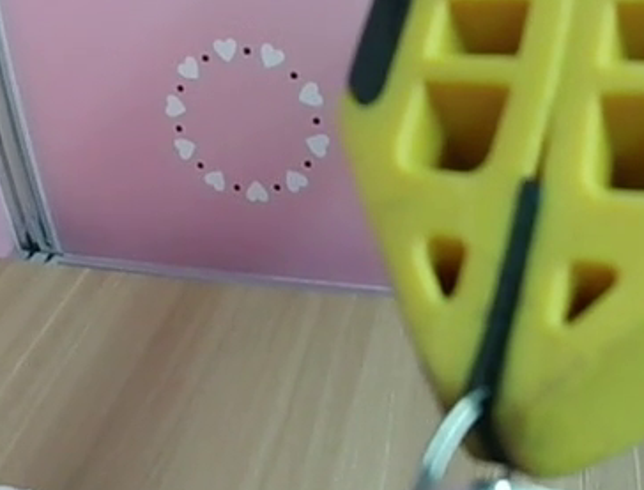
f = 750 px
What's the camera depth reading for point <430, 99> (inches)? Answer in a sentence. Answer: In this image, the depth of point <430, 99> is roughly 3.1 inches.
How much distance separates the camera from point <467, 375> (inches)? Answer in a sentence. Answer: Along the camera's viewing axis, point <467, 375> is 2.4 inches out.
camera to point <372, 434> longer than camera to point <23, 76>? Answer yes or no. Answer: No.
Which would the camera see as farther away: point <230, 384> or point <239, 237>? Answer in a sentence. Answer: Between point <239, 237> and point <230, 384>, the one that lies farther from the camera is point <239, 237>.
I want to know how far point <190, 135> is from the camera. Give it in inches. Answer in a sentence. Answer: In this image, the depth of point <190, 135> is roughly 29.1 inches.
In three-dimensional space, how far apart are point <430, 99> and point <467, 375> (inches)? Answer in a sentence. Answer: The distance from point <430, 99> to point <467, 375> is 1.2 inches.
